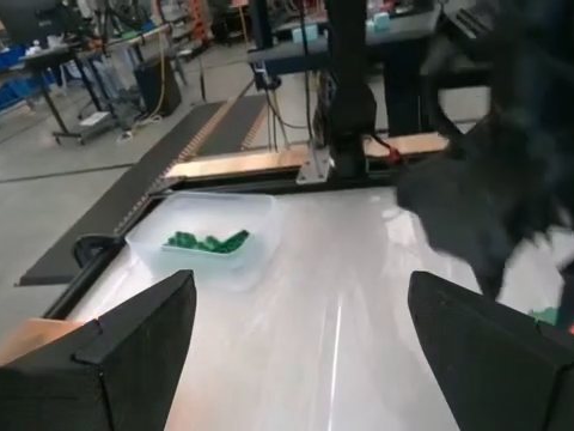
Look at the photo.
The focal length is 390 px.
farther of the spot at pixel x=63, y=77 and the spot at pixel x=229, y=47	The spot at pixel x=229, y=47.
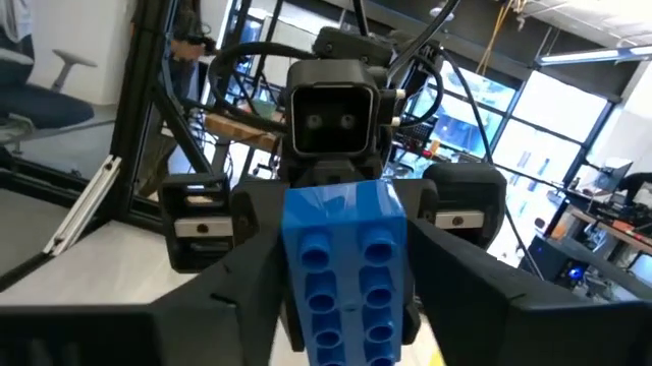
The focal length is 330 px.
farther of the spot at pixel x=95, y=300 and the spot at pixel x=564, y=257	The spot at pixel x=564, y=257.
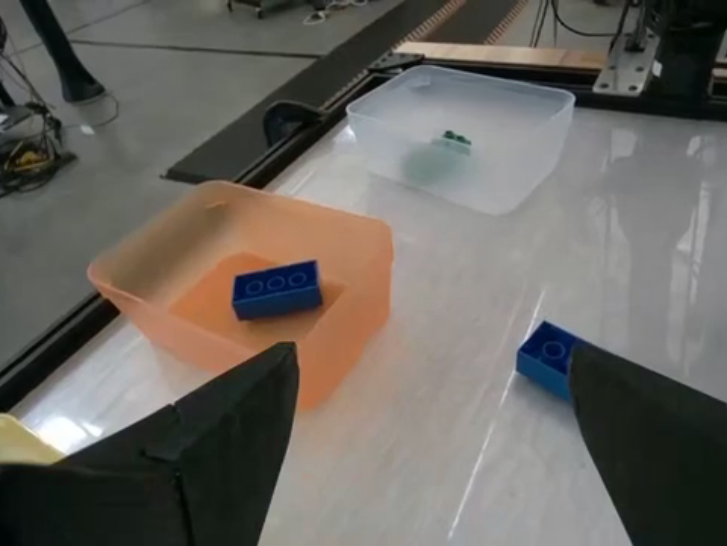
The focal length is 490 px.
farther of the spot at pixel x=174, y=197 and the spot at pixel x=474, y=284	The spot at pixel x=174, y=197.
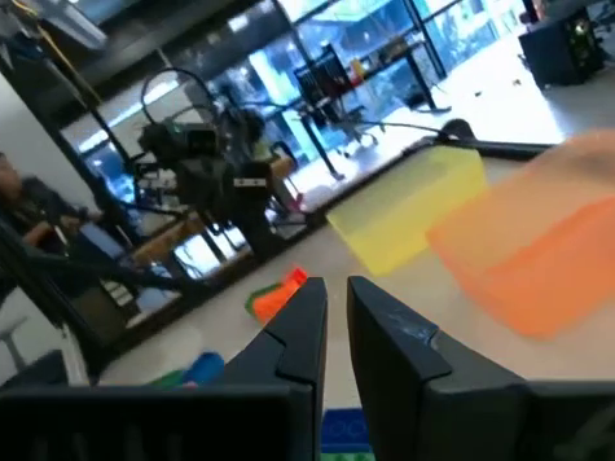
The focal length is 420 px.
farther of the spot at pixel x=607, y=255 and the spot at pixel x=293, y=338	The spot at pixel x=607, y=255.
